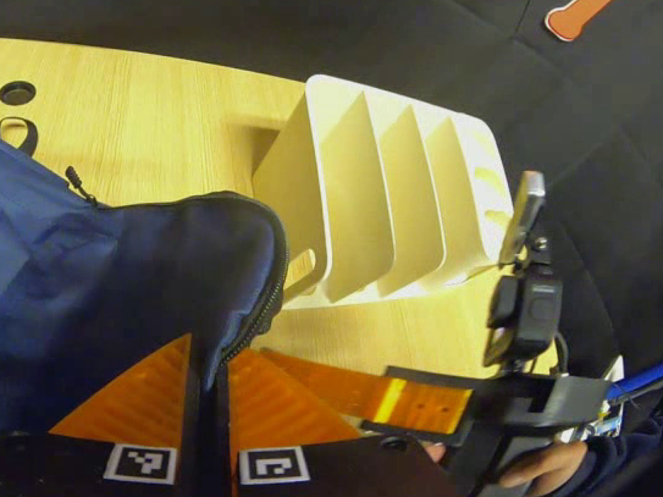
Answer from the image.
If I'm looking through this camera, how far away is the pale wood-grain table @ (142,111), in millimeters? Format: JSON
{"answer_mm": 477}
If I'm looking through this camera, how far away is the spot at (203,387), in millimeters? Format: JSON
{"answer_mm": 110}
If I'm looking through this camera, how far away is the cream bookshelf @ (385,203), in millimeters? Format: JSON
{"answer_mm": 428}
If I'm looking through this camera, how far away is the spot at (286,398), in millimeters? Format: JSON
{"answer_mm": 109}
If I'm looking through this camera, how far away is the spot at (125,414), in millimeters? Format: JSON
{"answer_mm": 85}
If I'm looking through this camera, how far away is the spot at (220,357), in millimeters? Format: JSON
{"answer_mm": 125}
